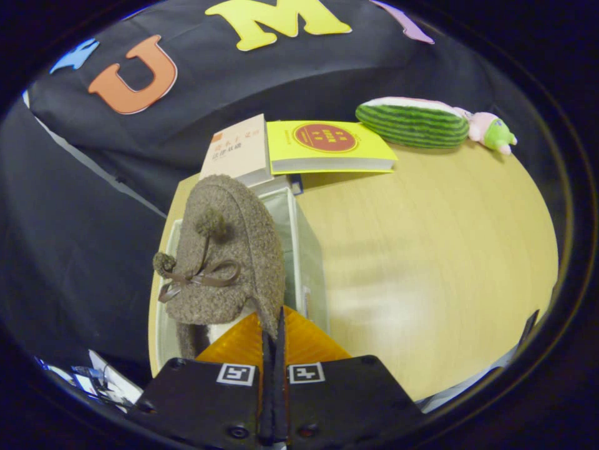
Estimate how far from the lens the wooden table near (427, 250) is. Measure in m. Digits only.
0.268
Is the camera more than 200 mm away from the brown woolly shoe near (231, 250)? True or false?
False
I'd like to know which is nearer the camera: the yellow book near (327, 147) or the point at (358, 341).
point at (358, 341)
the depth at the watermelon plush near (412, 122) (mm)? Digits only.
331
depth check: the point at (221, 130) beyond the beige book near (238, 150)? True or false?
True
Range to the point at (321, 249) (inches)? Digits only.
11.6
